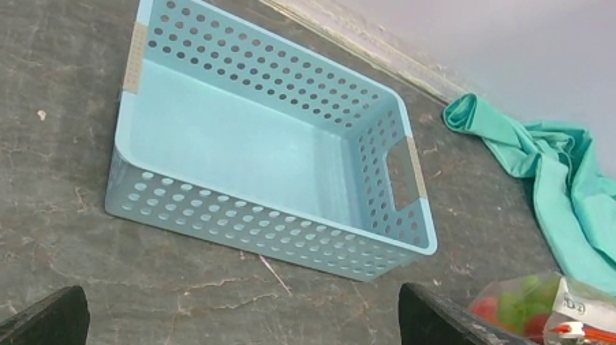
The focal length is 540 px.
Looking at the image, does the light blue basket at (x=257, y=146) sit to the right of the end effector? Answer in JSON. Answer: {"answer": true}
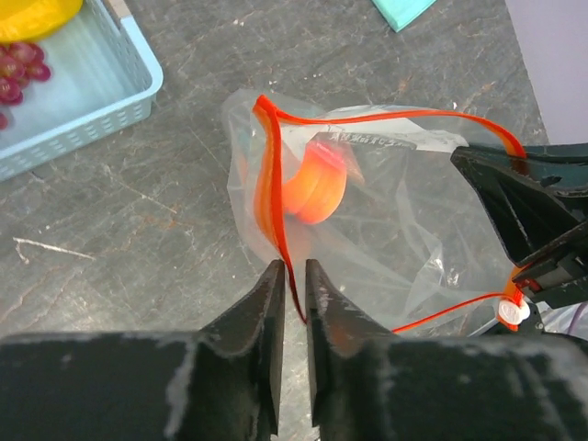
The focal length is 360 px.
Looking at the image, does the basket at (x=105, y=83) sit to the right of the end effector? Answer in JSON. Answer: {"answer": false}
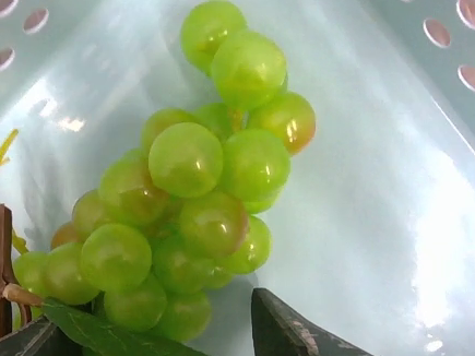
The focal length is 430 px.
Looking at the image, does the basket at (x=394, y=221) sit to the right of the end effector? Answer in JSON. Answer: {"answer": true}
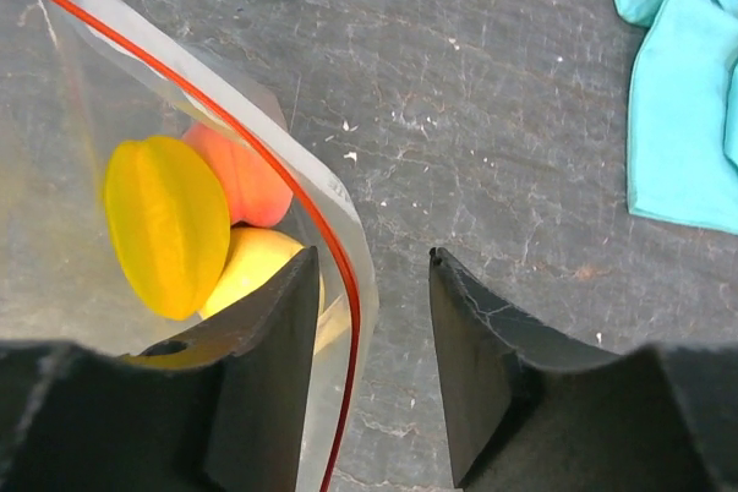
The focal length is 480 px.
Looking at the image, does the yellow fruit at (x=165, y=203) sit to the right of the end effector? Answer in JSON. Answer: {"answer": false}
